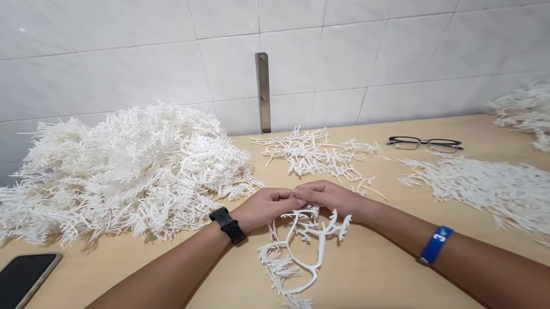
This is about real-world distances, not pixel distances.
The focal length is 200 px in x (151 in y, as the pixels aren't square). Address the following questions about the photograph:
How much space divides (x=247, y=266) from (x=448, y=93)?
0.82 metres

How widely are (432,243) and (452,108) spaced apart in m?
0.69

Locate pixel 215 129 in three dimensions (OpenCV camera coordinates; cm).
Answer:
(-14.4, -8.1, 46.8)

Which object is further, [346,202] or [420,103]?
[420,103]

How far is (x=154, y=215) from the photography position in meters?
0.31

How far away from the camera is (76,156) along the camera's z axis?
33.2cm

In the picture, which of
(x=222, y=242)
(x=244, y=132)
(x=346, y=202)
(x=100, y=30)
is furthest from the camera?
(x=244, y=132)

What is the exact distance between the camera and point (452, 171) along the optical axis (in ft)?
1.57

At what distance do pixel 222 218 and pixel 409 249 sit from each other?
26.4 centimetres

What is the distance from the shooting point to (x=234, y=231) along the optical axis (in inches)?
11.20

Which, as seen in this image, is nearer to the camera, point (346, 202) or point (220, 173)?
point (346, 202)

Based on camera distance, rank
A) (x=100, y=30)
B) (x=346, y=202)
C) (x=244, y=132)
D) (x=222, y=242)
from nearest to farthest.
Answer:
(x=222, y=242) → (x=346, y=202) → (x=100, y=30) → (x=244, y=132)

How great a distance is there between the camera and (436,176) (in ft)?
1.53

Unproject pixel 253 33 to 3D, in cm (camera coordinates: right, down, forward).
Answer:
(-5.1, -38.1, 46.5)

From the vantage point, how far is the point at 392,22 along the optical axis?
1.659 feet

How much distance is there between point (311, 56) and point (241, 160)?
1.340ft

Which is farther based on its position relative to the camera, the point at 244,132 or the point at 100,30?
the point at 244,132

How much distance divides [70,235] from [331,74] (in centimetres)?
71.2

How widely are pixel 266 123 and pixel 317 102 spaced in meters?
0.18

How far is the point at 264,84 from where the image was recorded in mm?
552

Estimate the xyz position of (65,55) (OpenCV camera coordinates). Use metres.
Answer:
(-0.507, -0.320, 0.403)

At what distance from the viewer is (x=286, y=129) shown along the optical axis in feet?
2.30

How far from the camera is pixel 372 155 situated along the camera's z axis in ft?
1.79
